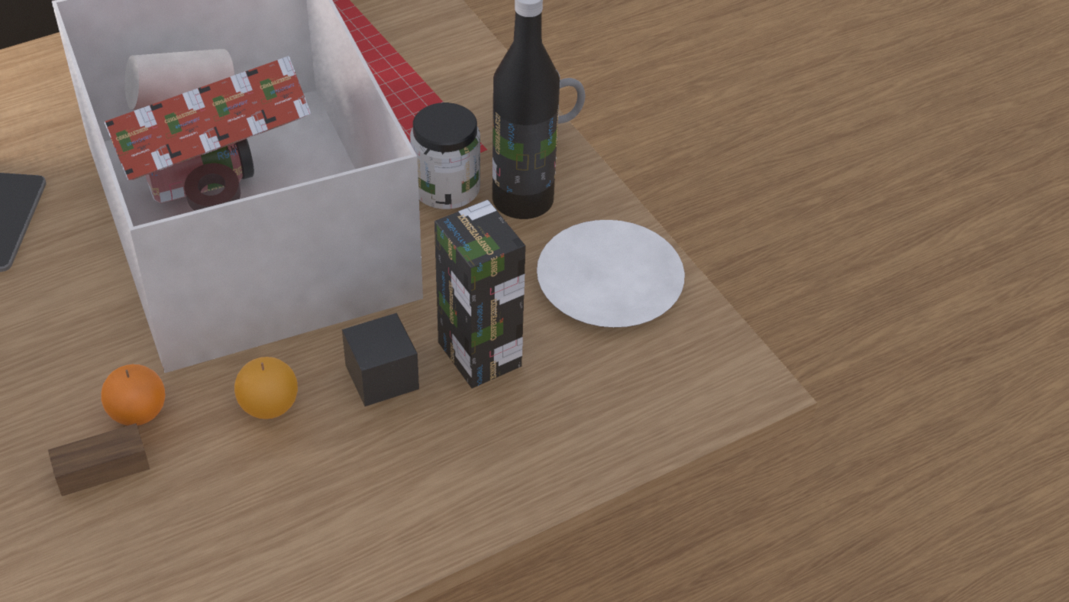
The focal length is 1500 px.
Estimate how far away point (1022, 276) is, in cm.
269.8
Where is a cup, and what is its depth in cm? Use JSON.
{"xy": [172, 74], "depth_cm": 172.1}
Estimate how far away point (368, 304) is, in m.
1.691
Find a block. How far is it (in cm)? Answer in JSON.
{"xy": [98, 459], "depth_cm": 151.7}
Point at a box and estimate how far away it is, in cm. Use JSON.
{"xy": [208, 118], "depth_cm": 157.4}
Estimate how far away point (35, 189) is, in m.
1.814
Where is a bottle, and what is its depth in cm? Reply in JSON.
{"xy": [525, 120], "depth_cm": 169.8}
